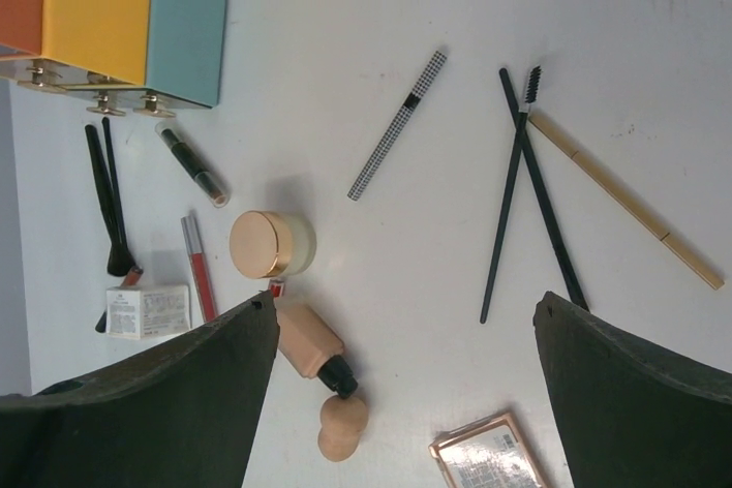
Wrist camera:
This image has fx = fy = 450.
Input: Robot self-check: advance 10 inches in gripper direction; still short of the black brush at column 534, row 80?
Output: no
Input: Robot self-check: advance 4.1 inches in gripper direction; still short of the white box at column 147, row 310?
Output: yes
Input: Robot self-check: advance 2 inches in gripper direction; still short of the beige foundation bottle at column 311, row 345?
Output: yes
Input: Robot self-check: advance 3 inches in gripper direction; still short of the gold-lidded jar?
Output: yes
